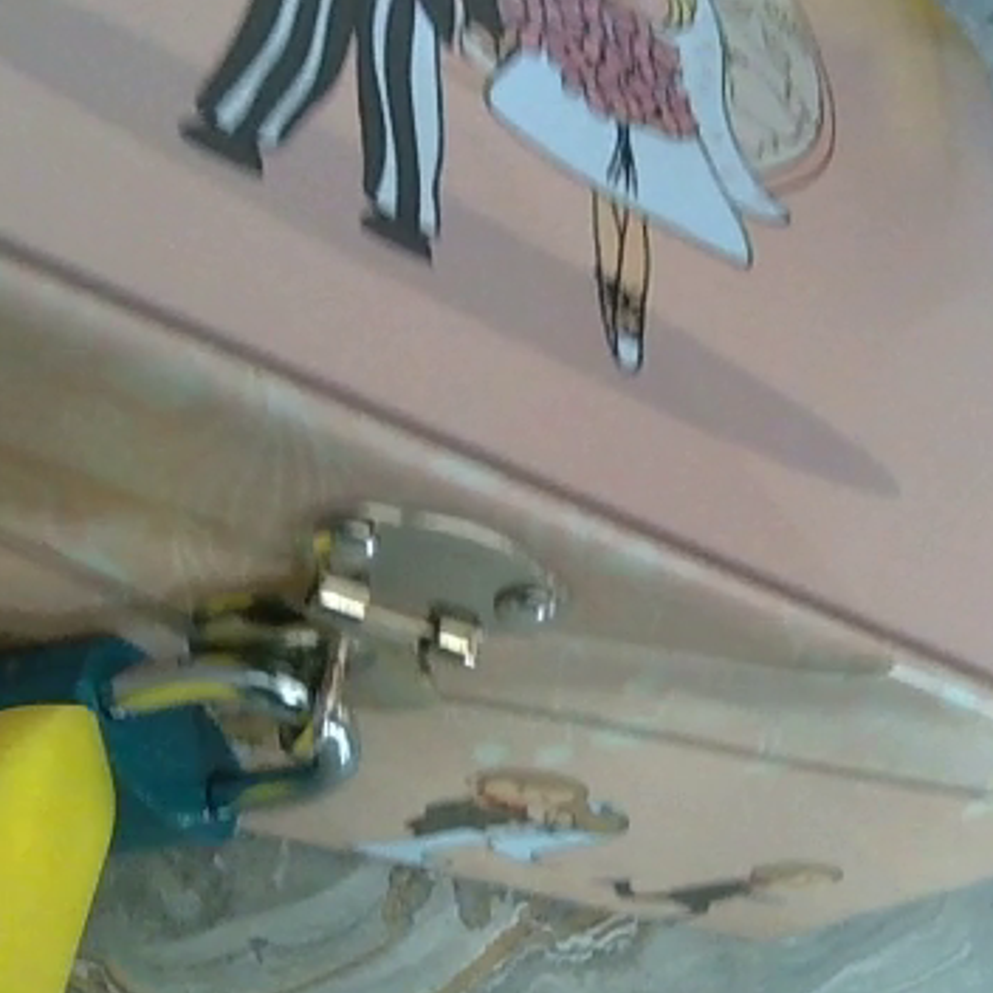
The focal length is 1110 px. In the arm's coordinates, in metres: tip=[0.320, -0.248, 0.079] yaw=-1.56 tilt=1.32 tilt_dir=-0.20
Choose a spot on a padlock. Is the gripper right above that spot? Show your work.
Padlock: at (173, 777)
Spot straight below the gripper: (201, 946)
Error right in the image ≈ -0.022 m
Error up in the image ≈ 0.001 m
Image right, in the arm's axes = (cos(yaw), sin(yaw)) = (cos(-1.56), sin(-1.56)) = (0.011, -1.000)
Image up, in the arm's axes = (-sin(yaw), cos(yaw)) = (1.000, 0.011)
Move = error right × image right + error up × image up = -0.022 × (0.011, -1.000) + 0.001 × (1.000, 0.011) = (0.001, 0.022) m
New position = tip + move = (0.320, -0.248) + (0.001, 0.022) = (0.321, -0.226) m
Length of the move = √(0.001² + 0.022²) = 0.022 m
Lined up (within 0.02 m)? 0.022 ≥ 0.02, so no
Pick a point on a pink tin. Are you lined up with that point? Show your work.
Pink tin: at (60, 12)
Spot straight below the gripper: (201, 946)
Error right in the image ≈ -0.060 m
Error up in the image ≈ 0.030 m
Image right, in the arm's axes = (cos(yaw), sin(yaw)) = (cos(-1.56), sin(-1.56)) = (0.011, -1.000)
Image up, in the arm's axes = (-sin(yaw), cos(yaw)) = (1.000, 0.011)
Move = error right × image right + error up × image up = -0.060 × (0.011, -1.000) + 0.030 × (1.000, 0.011) = (0.029, 0.060) m
New position = tip + move = (0.320, -0.248) + (0.029, 0.060) = (0.349, -0.188) m
Length of the move = √(0.029² + 0.060²) = 0.067 m
Lined up (within 0.02 m)? 0.067 ≥ 0.02, so no
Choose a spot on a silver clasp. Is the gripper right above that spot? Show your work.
Silver clasp: at (404, 582)
Spot straight below the gripper: (201, 946)
Error right in the image ≈ -0.019 m (measured parallel to the ground, though from here the point appears right of the landing spot)
Error up in the image ≈ 0.007 m
Image right, in the arm's axes = (cos(yaw), sin(yaw)) = (cos(-1.56), sin(-1.56)) = (0.011, -1.000)
Image up, in the arm's axes = (-sin(yaw), cos(yaw)) = (1.000, 0.011)
Move = error right × image right + error up × image up = -0.019 × (0.011, -1.000) + 0.007 × (1.000, 0.011) = (0.007, 0.019) m
New position = tip + move = (0.320, -0.248) + (0.007, 0.019) = (0.327, -0.229) m
Length of the move = √(0.007² + 0.019²) = 0.02025 m
Lined up (within 0.02 m)? 0.02025 ≥ 0.02, so no
